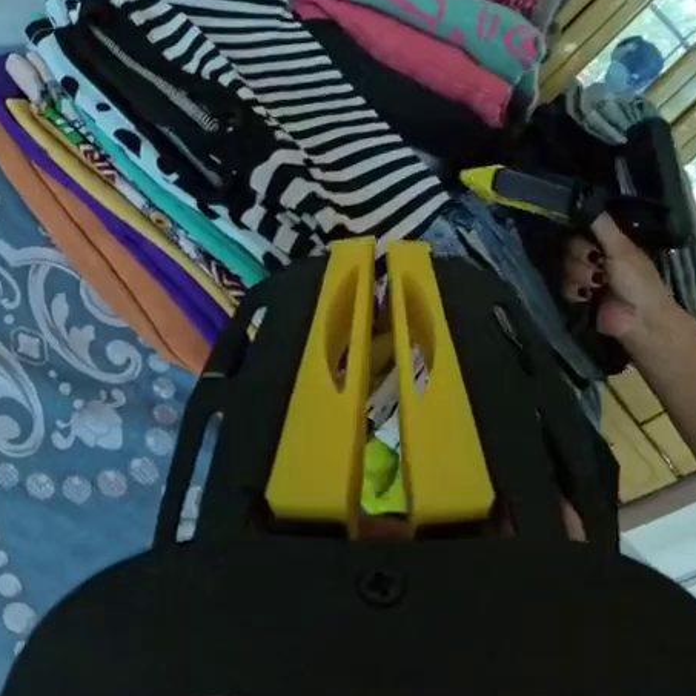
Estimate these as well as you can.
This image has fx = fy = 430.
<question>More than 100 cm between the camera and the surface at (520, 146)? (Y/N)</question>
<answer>N</answer>
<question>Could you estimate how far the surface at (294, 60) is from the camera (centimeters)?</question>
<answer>about 51.7 cm</answer>
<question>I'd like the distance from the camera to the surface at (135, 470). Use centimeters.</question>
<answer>about 39.4 cm</answer>
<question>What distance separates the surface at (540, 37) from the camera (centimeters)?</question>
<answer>about 64.1 cm</answer>
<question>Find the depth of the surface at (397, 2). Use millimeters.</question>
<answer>about 676 mm</answer>
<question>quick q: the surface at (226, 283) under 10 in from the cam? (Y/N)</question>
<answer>N</answer>
